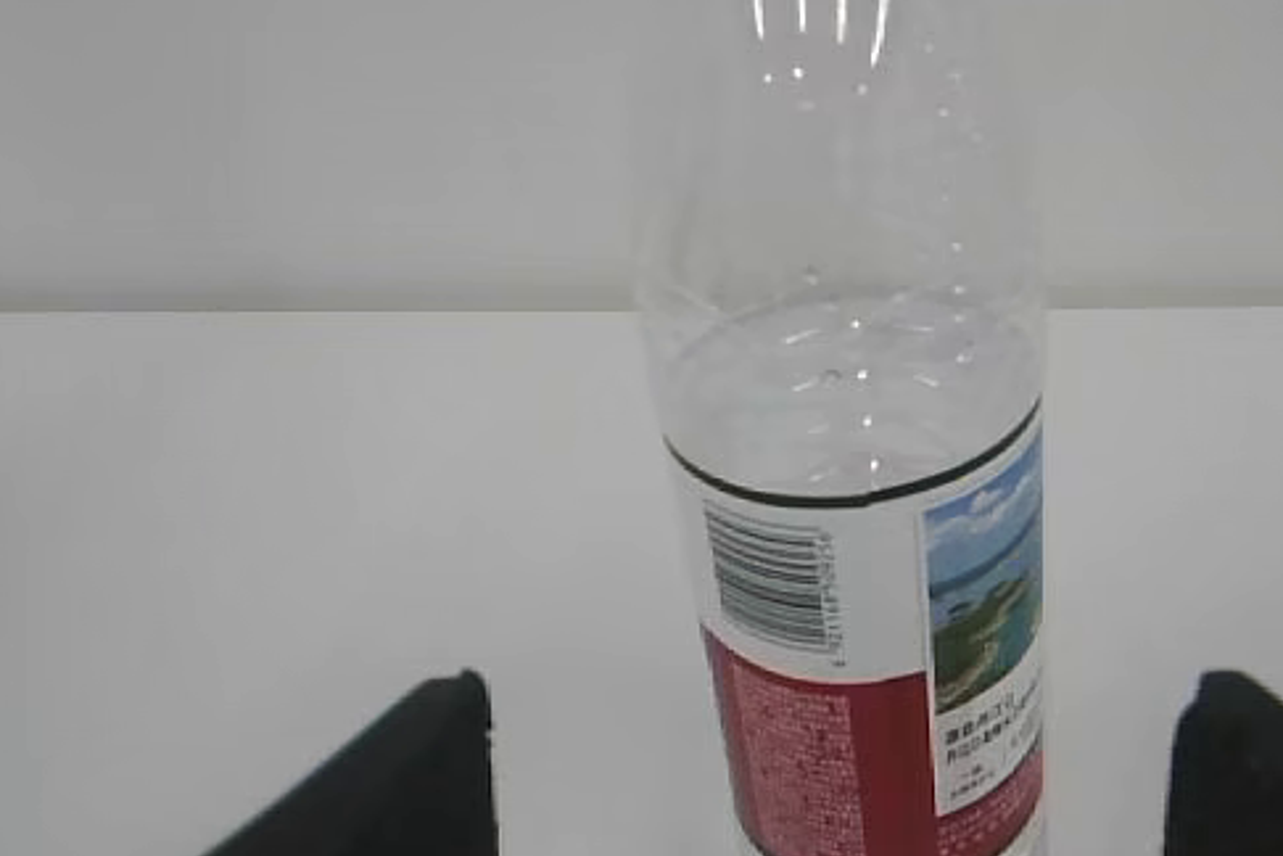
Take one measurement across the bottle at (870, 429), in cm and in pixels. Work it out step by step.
Physical size ≈ 5.8 cm
Endpoints: (663, 429), (1038, 429)
Size in pixels = 1038 - 663 = 375 px
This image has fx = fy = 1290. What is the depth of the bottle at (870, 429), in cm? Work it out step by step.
Distance = focal length · physical size / size in pixels = 1290 · 5.8 / 375 = 20.0 cm
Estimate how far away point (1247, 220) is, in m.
0.46
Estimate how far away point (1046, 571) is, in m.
0.36
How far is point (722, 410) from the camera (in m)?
0.19
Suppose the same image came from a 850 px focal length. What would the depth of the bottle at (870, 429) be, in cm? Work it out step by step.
Distance = focal length · physical size / size in pixels = 850 · 5.8 / 375 = 13.1 cm
